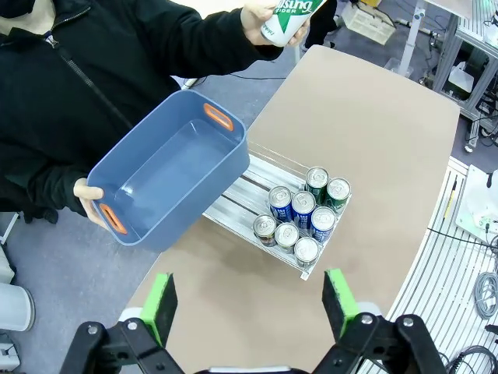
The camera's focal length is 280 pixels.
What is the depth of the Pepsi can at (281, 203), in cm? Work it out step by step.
Physical span ≈ 4.3 cm
Edges: (270, 204), (290, 203)
Apparent span = sqrt((290 - 270)^2 + (204 - 203)^2) = 20 px
Depth = focal length * physical span / apparent span = 280 * 4.3 / 20 = 60.2 cm
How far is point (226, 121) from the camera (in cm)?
55.1
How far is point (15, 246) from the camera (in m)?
1.923
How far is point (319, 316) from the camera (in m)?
0.617
